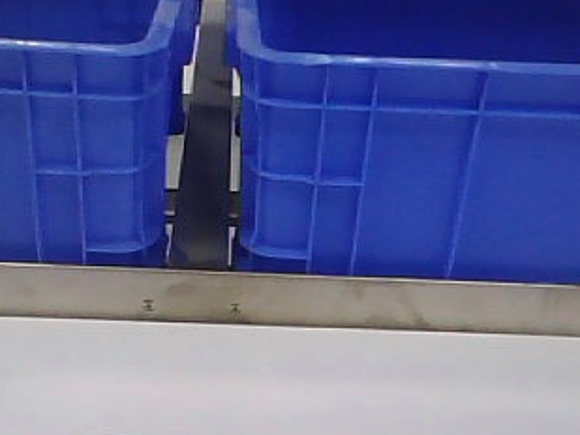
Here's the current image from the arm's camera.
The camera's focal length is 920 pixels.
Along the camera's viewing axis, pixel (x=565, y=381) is 0.56 m out.
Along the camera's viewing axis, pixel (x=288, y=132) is 0.56 m out.
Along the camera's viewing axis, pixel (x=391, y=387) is 0.54 m out.
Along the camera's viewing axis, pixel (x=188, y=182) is 0.72 m out.
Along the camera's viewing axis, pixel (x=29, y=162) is 0.56 m out.
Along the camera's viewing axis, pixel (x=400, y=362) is 0.57 m out.
